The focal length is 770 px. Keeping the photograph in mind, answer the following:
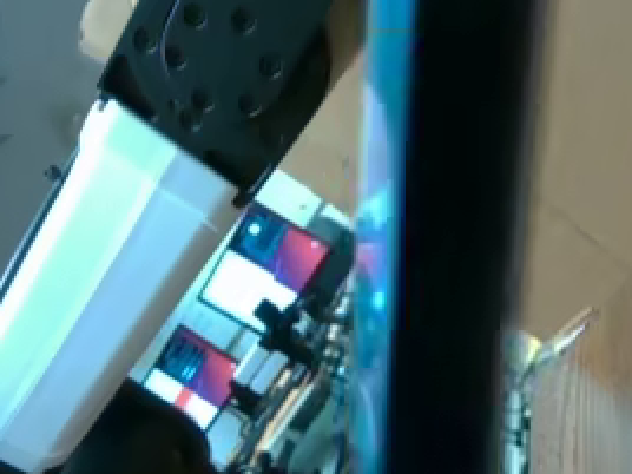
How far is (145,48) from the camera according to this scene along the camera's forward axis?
0.772 ft

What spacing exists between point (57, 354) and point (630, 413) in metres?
0.562

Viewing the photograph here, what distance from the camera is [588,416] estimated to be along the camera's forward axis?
755 millimetres

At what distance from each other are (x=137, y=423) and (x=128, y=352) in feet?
0.334

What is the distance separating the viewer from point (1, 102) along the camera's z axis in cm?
467.5

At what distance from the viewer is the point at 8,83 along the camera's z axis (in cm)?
460.0

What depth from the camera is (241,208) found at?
0.844ft

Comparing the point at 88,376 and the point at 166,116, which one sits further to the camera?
the point at 88,376

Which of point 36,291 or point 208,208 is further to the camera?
point 36,291

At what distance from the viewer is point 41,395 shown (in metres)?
0.315

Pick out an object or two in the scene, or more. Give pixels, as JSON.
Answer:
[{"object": "phone", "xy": [449, 208]}]

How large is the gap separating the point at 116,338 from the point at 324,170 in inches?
23.24

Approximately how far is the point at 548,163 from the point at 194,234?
2.135ft

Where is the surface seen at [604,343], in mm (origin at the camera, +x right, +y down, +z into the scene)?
(323, 118, 814)

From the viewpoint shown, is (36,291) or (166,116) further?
(36,291)

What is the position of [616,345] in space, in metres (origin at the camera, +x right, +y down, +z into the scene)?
(0.325, 0.116, 0.787)

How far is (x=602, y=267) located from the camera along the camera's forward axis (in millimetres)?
873

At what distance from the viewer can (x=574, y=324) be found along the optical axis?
925mm
